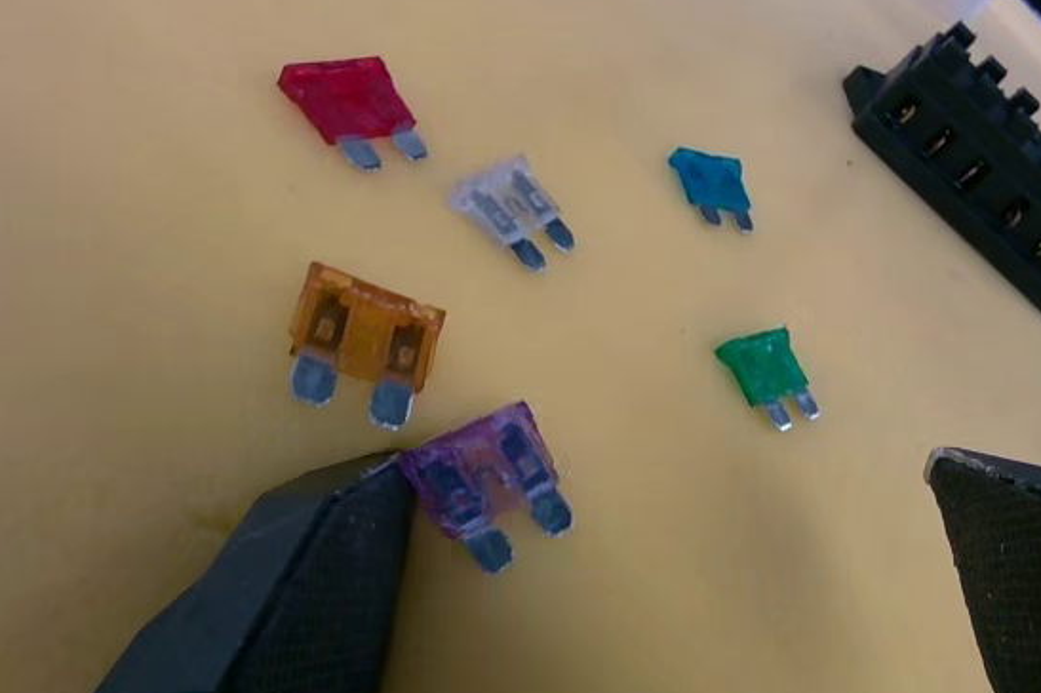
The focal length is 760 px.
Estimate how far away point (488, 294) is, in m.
0.116
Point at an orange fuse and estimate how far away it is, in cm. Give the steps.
Location: (360, 330)
Edge pixels: (291, 326), (428, 371)
Size in the image = sqrt((428 - 291)**2 + (371 - 326)**2) = 144 px
Real size ~ 1.8 cm
Distance from the camera = focal length * real size / size in the image = 760 * 1.8 / 144 = 9.5 cm
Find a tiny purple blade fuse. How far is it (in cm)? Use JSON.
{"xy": [486, 469], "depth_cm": 9.9}
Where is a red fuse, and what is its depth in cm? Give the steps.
Location: (347, 98)
Edge pixels: (324, 61), (382, 164)
Size in the image = sqrt((382 - 324)**2 + (164 - 61)**2) = 118 px
Real size ~ 1.8 cm
Distance from the camera = focal length * real size / size in the image = 760 * 1.8 / 118 = 11.6 cm
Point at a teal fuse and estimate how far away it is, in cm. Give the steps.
Location: (762, 360)
Edge pixels: (748, 335), (788, 430)
Size in the image = sqrt((788 - 748)**2 + (430 - 335)**2) = 103 px
Real size ~ 1.9 cm
Distance from the camera = focal length * real size / size in the image = 760 * 1.9 / 103 = 14.0 cm
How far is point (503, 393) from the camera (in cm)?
10.8
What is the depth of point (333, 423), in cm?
9.4
